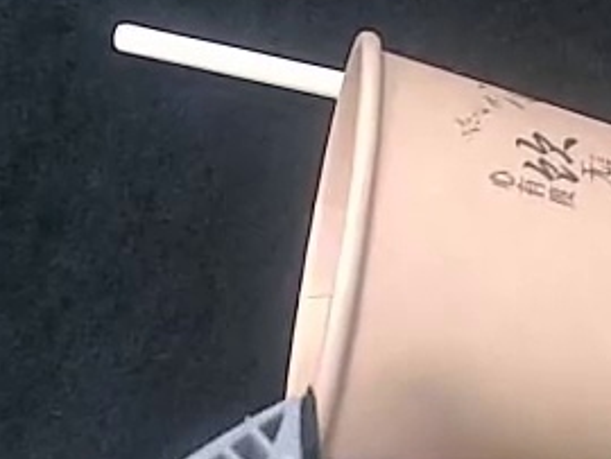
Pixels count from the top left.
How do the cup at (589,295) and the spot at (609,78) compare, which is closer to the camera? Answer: cup at (589,295)
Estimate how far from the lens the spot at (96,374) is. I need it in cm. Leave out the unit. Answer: 21.8
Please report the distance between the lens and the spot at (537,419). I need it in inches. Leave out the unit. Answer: 6.0
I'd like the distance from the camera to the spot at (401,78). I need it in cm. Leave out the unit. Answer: 15.4
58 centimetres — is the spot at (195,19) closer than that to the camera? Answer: Yes
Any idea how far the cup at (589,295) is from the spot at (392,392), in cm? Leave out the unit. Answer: 3.3
